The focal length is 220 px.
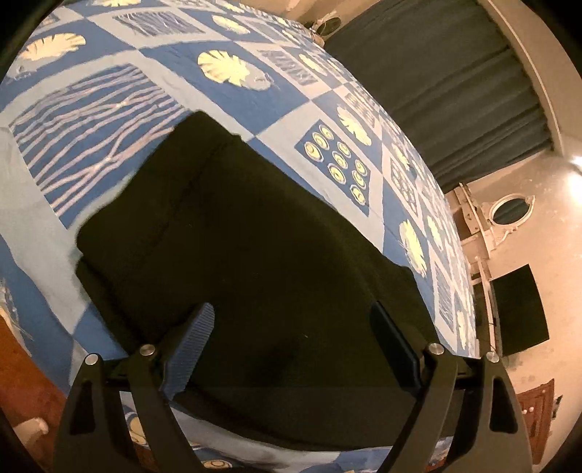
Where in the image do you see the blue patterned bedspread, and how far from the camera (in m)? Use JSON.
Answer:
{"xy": [226, 91], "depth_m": 0.225}

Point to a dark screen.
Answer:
[517, 309]

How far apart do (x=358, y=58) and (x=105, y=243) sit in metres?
3.020

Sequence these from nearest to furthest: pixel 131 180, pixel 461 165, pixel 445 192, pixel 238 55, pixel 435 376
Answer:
pixel 435 376
pixel 131 180
pixel 238 55
pixel 461 165
pixel 445 192

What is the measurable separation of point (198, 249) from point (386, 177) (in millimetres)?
468

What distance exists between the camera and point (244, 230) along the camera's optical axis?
154mm

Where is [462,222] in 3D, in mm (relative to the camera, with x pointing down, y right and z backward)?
(-252, 2070, -2114)

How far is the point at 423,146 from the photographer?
2.420 meters

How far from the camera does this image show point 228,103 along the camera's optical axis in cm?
21.7

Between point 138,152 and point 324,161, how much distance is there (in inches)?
9.36

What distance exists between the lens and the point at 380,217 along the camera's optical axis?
0.343m

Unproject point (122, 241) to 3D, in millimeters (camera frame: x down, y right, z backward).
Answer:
(-1, -97, -101)

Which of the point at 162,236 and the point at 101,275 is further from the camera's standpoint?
the point at 162,236

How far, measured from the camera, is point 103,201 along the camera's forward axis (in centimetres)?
10.0

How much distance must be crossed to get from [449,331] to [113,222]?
646 millimetres

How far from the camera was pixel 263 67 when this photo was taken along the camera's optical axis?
325 mm

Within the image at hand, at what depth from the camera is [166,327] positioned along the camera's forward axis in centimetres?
10.0

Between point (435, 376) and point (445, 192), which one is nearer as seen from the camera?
point (435, 376)

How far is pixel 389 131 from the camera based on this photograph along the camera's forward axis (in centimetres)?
84.4

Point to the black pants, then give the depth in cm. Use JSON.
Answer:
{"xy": [251, 237], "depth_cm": 15.4}
